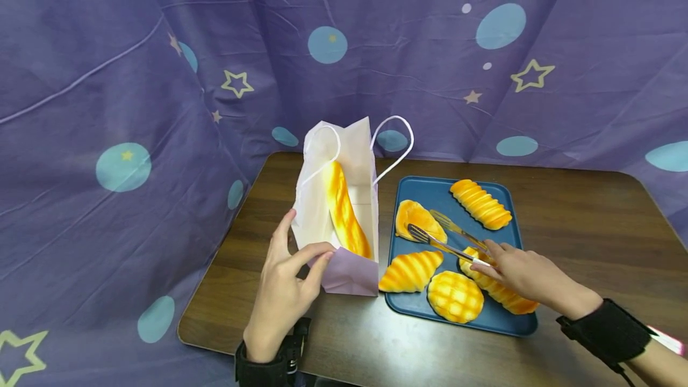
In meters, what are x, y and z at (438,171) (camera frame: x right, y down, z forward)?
(0.282, -0.070, 0.713)

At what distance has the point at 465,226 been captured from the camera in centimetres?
59.0

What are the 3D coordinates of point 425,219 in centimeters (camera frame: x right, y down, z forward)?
(19.3, 6.5, 55.9)

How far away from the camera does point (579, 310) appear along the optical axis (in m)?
0.326

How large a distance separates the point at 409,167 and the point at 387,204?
175 mm

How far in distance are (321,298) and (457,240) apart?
0.325m

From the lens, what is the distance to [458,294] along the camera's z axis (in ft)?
1.527

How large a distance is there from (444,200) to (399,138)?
21.2cm

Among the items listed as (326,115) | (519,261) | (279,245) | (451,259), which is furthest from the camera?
(326,115)

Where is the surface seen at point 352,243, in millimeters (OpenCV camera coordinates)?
(30, 126, 568)

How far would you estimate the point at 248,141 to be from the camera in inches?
28.66

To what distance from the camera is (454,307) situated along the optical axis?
1.502 ft

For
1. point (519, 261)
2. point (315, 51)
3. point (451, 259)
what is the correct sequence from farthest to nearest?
point (451, 259) > point (315, 51) > point (519, 261)

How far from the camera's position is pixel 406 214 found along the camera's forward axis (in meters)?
0.593

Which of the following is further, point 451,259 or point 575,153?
point 575,153

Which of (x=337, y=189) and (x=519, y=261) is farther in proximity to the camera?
(x=337, y=189)

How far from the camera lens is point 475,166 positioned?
721 mm

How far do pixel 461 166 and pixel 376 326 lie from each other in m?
0.527

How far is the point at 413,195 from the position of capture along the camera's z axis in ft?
2.141

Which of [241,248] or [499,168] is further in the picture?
[499,168]

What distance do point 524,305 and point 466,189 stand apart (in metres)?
0.286

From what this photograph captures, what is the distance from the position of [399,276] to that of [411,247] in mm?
107

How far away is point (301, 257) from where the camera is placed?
0.300 meters
